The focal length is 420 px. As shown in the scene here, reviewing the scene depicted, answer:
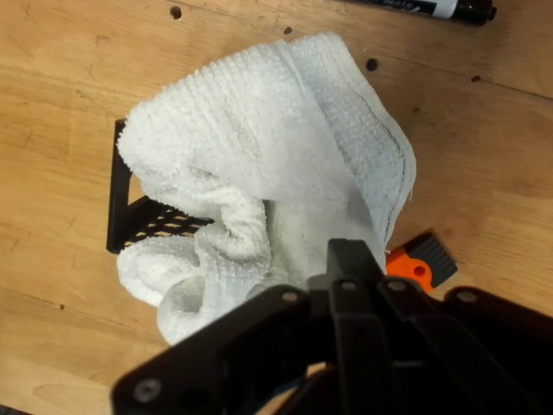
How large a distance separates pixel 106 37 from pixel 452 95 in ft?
0.92

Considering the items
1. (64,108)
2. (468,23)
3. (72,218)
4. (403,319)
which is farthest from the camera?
(72,218)

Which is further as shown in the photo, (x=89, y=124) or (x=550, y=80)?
(x=89, y=124)

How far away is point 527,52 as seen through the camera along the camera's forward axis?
0.31 metres

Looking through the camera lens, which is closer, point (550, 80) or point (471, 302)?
point (471, 302)

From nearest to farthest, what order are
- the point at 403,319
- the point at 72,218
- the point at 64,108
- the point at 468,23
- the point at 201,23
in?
1. the point at 403,319
2. the point at 468,23
3. the point at 201,23
4. the point at 64,108
5. the point at 72,218

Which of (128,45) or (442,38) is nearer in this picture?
(442,38)

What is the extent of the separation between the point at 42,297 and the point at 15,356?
86 mm

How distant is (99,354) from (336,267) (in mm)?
378

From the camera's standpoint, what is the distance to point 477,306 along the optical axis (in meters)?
0.12

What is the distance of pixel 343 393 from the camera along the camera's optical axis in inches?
3.00

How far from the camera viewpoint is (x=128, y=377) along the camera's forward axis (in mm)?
89

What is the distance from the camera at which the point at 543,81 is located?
1.032 feet

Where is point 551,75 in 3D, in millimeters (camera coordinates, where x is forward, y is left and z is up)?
(313, -201, 97)

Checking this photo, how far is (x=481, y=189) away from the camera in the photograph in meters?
0.34

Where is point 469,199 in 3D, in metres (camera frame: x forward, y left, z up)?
(0.345, -0.156, 0.007)

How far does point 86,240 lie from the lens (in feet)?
1.31

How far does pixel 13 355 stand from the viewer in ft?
1.48

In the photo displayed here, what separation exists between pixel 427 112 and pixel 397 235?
103mm

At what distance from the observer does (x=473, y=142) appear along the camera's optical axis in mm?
332

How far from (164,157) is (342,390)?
138 mm

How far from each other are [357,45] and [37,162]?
0.30m

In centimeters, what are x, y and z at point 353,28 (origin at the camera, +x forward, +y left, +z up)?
(32.0, -5.8, 13.5)
